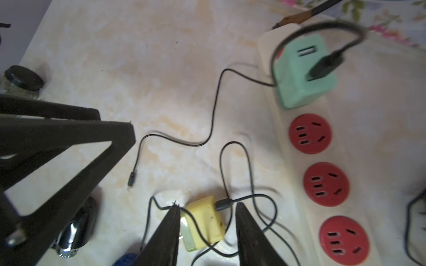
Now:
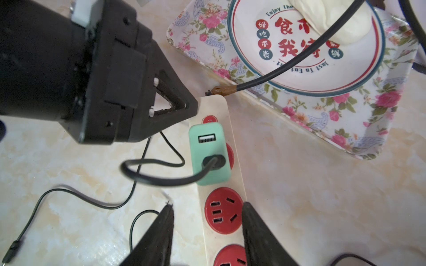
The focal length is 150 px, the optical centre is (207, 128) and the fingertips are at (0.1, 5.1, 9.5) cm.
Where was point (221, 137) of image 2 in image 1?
[323, 47]
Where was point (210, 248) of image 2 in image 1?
[297, 166]
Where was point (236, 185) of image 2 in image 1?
[322, 111]
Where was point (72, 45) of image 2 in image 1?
out of view
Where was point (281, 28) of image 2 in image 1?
out of view
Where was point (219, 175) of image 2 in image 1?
[322, 85]
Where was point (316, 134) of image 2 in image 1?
[419, 48]
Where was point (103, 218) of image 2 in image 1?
[191, 154]
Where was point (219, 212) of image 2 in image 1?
[305, 136]
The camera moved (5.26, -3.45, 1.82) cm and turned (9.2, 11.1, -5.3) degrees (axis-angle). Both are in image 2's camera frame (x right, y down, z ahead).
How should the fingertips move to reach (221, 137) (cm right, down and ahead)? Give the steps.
Same point in image 1: (323, 47)
Lens distortion: small
Corrected for the turn = (323, 47) rotated by (-9.2, -11.1, 5.3) degrees = (282, 91)
Disparity in x = 282 - 221 = 61 px
Pixels from centre = 282 - 207 = 75 px
Depth = (focal length · move right - pixels from centre · move ahead) / disparity = (150 · 5.26 - 75 · 1.82) / 61 = (789 - 136.5) / 61 = 652.5 / 61 = 10.7 cm
Right of the camera = (x - centre x) · depth / focal length = (221 - 207) · 10.7 / 150 = 1.0 cm
Down from the camera = (y - centre y) · depth / focal length = (137 - 128) · 10.7 / 150 = 0.6 cm
Offset = (right, down, depth) - fingertips = (1.0, 0.6, 10.7) - (0.1, 5.1, 9.5) = (0.9, -4.5, 1.2) cm
Would closing now pinch that exact spot? no
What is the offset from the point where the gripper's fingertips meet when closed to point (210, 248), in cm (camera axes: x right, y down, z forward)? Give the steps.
Same point in image 1: (297, 166)
Lens distortion: small, but non-square pixels can throw off triangulation
Depth by eye ≈ 13.4 cm
Right of the camera ≈ 0.3 cm
Down from the camera ≈ 10.1 cm
Offset = (right, down, depth) - fingertips = (0.3, 10.1, 13.4) - (0.1, 5.1, 9.5) = (0.2, 5.0, 3.9) cm
Would closing now pinch that exact spot? no
